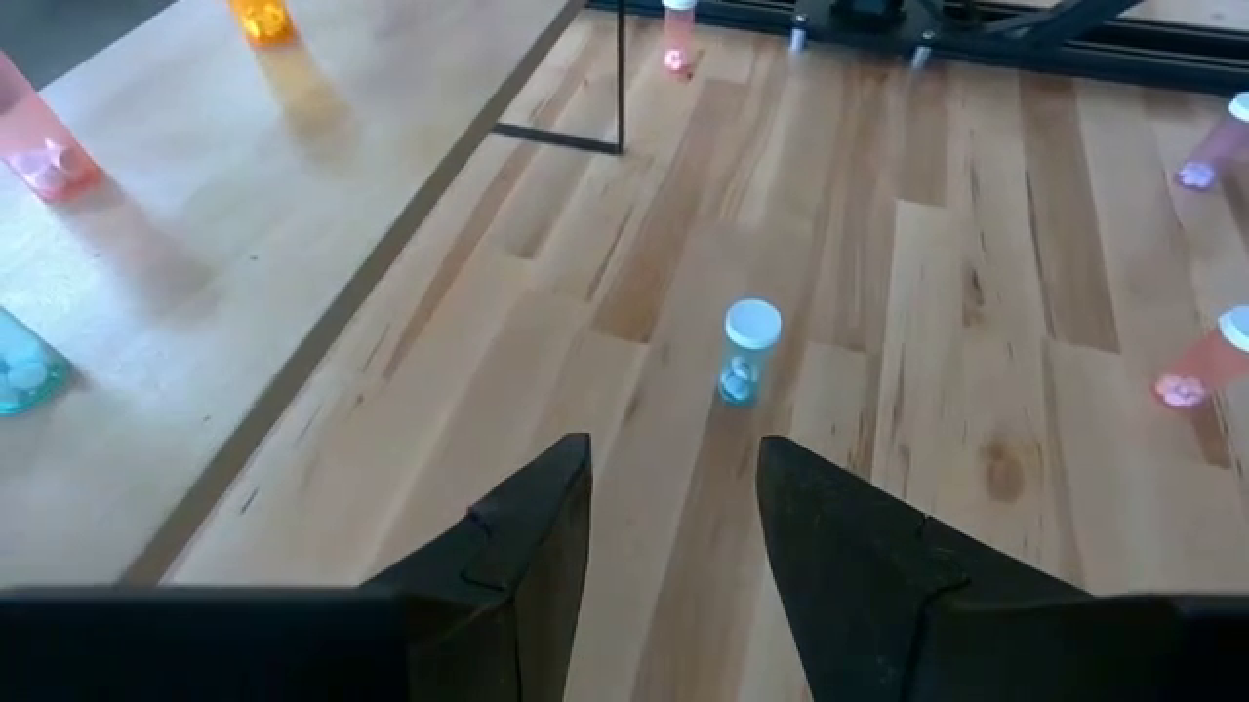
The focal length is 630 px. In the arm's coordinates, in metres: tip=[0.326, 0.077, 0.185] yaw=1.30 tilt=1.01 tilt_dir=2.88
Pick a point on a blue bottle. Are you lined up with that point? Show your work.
Blue bottle: pixel (752, 318)
Where the gripper would land, going straight down: (664, 691)
Error right in the picture ≈ 0.045 m
Error up in the picture ≈ 0.151 m
Picture right, in the arm's axes = (cos(yaw), sin(yaw)) = (cos(1.30), sin(1.30)) = (0.267, 0.964)
Picture up, in the arm's axes = (-sin(yaw), cos(yaw)) = (-0.964, 0.267)
Move = error right · picture right + error up · picture up = 0.045 · (0.267, 0.964) + 0.151 · (-0.964, 0.267) = (-0.134, 0.084) m
Target = tip + move = (0.326, 0.077) + (-0.134, 0.084) = (0.192, 0.161) m
Distance to move = √((-0.134)² + 0.084²) = 0.158 m
Lined up (within 0.02 m)? 0.158 ≥ 0.02, so no
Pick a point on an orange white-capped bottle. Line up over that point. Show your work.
Orange white-capped bottle: pixel (1212, 363)
Where the gripper would land, going straight down: (664, 691)
Error right in the picture ≈ 0.282 m
Error up in the picture ≈ 0.140 m
Picture right, in the arm's axes = (cos(yaw), sin(yaw)) = (cos(1.30), sin(1.30)) = (0.267, 0.964)
Picture up, in the arm's axes = (-sin(yaw), cos(yaw)) = (-0.964, 0.267)
Move = error right · picture right + error up · picture up = 0.282 · (0.267, 0.964) + 0.140 · (-0.964, 0.267) = (-0.060, 0.309) m
Target = tip + move = (0.326, 0.077) + (-0.060, 0.309) = (0.266, 0.386) m
Distance to move = √((-0.060)² + 0.309²) = 0.315 m
Lined up already (within 0.02 m)? 0.315 ≥ 0.02, so no
